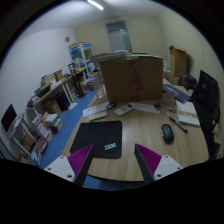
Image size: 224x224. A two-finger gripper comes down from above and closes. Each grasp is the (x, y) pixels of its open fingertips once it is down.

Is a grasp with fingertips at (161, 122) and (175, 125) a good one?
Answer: No

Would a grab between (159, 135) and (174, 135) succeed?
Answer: Yes

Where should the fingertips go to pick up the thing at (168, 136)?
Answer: [[158, 135], [173, 131]]

